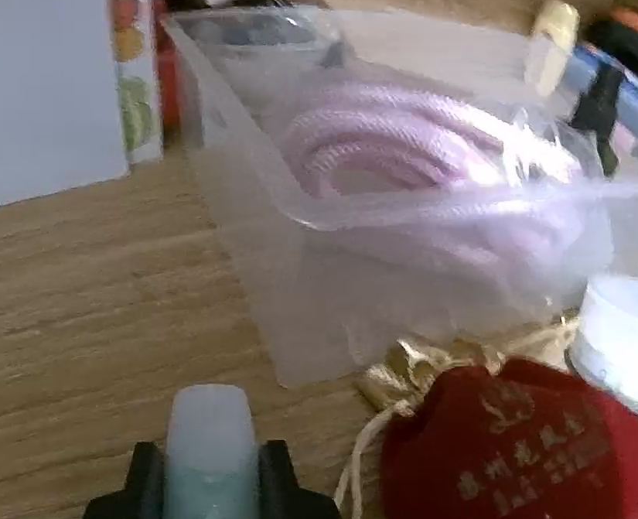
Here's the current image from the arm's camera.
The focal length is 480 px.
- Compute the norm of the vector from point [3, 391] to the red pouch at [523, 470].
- roughly 0.154 m
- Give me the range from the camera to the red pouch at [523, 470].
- roughly 0.096 m
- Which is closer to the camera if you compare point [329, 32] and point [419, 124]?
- point [419, 124]
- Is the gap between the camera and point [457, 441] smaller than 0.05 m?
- no
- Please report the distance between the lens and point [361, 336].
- roughly 0.141 m
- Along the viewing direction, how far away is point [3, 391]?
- roughly 0.125 m
